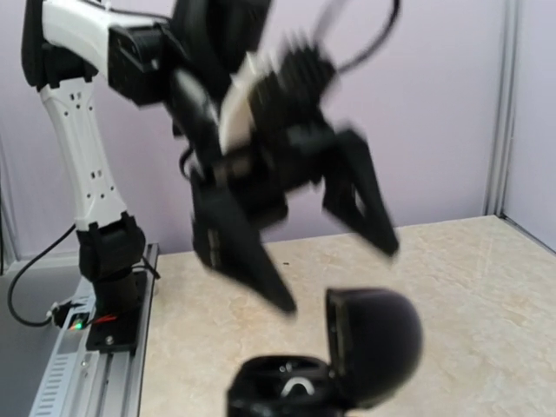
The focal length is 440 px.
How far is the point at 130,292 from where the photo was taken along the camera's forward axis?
2.045ft

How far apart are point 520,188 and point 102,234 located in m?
0.815

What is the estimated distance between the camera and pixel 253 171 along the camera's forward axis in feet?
0.925

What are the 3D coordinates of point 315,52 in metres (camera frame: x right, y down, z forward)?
(0.021, -0.077, 0.212)

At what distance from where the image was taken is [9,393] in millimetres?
474

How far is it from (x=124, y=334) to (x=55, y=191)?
0.354m

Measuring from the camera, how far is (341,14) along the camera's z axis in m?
0.746

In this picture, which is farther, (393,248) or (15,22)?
(15,22)

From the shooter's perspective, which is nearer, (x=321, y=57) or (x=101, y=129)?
(x=321, y=57)

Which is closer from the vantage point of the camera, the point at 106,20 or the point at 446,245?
the point at 106,20

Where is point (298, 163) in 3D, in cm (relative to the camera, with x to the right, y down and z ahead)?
(1.6, -2.9, 28.2)

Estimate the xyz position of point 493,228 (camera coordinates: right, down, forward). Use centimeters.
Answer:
(44.5, 3.9, 84.4)

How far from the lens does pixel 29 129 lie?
72.6 centimetres

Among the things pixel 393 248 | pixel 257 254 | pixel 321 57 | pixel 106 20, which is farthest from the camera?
pixel 106 20

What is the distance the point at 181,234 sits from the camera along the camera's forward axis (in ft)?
2.802

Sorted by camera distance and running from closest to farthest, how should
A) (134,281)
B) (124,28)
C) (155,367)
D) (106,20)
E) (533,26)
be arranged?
(124,28) → (106,20) → (155,367) → (134,281) → (533,26)

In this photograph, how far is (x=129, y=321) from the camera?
601 millimetres

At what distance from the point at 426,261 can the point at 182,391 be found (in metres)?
0.464

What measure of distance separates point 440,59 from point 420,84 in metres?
0.064

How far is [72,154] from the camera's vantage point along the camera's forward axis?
1.727 feet

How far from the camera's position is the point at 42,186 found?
76.7cm

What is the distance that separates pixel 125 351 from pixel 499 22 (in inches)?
35.39

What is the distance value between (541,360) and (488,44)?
0.624m
